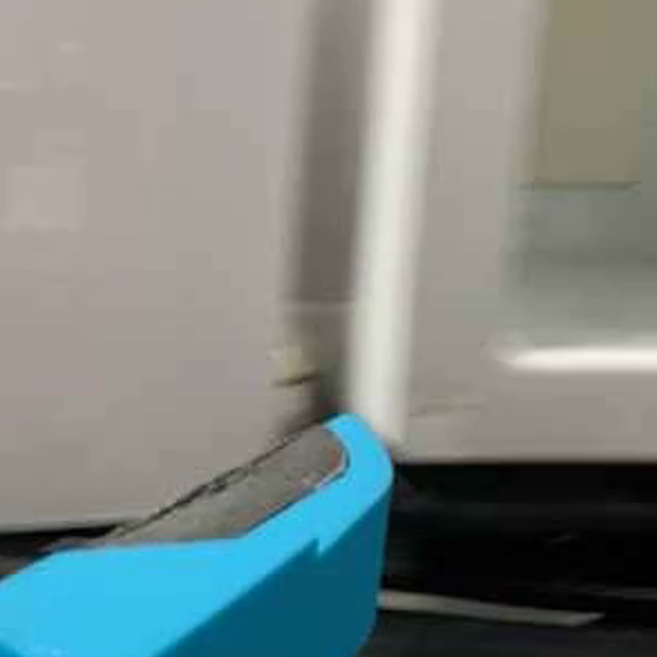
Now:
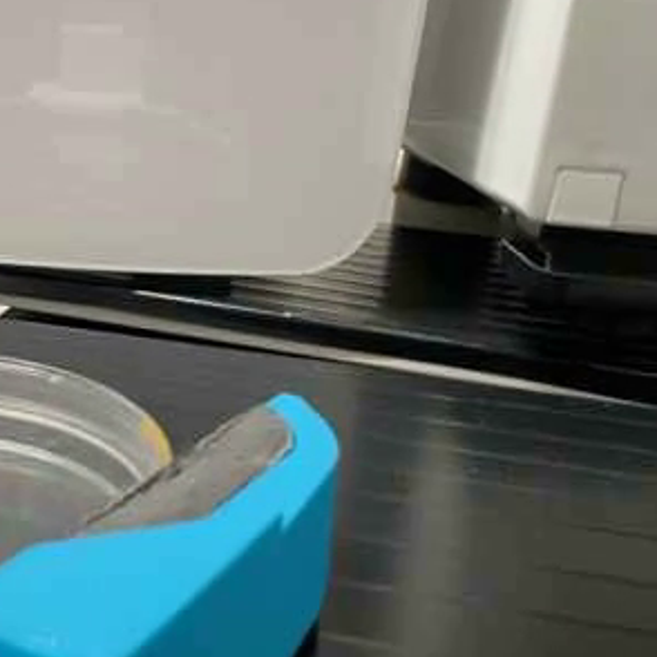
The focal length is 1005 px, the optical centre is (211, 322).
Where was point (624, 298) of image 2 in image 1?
[494, 516]
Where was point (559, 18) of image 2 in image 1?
[399, 288]
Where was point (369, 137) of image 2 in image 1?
[255, 392]
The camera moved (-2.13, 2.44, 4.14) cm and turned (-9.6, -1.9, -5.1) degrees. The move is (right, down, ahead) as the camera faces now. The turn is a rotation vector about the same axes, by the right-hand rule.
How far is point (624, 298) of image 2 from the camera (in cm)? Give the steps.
In image 1: (494, 516)
Lens distortion: small
With the camera's turn undone = (494, 516) rotated by (9.6, 1.9, 5.1) degrees = (513, 372)
Parallax in x = 513 - 624 = -111 px
Pixels from centre = 513 - 211 = 302 px
Depth = (focal length * move right - pixels from centre * move ahead) / parallax = (1005 * (-2.13) - 302 * 4.14) / (-111) = (-2140.65 - 1250.28) / (-111) = -3390.93 / (-111) = 30.5 cm
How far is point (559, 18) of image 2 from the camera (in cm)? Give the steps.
In image 1: (399, 288)
Lens distortion: small
With the camera's turn undone = (399, 288) rotated by (9.6, 1.9, 5.1) degrees = (448, 135)
Parallax in y = 135 - 18 = 117 px
Pixels from centre = 135 - 322 = -187 px
Depth = (focal length * move down - pixels from centre * move ahead) / parallax = (1005 * 2.44 - (-187) * 4.14) / 117 = (2452.2 - (-774.18)) / 117 = 3226.38 / 117 = 27.6 cm
